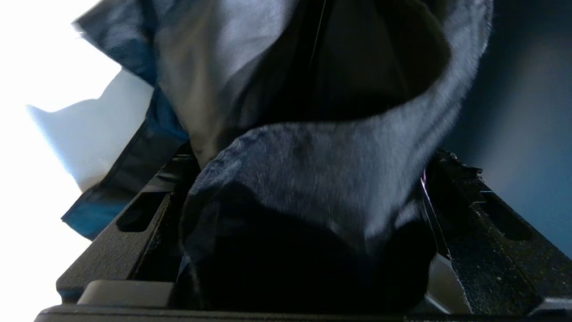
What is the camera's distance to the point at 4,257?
8.65 inches

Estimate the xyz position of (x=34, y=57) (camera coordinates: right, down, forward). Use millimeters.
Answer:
(-156, -65, 176)

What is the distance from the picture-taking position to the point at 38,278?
0.796 ft

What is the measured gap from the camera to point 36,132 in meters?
0.196

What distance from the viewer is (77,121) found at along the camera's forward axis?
0.208 meters

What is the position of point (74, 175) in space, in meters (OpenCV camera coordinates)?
(-0.169, 0.011, 0.225)

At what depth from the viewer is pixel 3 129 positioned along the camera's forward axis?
7.25 inches

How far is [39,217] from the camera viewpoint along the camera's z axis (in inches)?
8.76

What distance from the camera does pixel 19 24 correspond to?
6.53 inches

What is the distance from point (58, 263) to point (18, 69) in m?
0.164

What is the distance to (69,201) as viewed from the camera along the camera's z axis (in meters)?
0.231

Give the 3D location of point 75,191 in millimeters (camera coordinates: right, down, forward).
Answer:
(-172, 24, 231)

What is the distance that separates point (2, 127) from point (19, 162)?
28 mm

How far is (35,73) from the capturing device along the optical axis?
18.0 cm

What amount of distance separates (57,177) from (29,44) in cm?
9.7
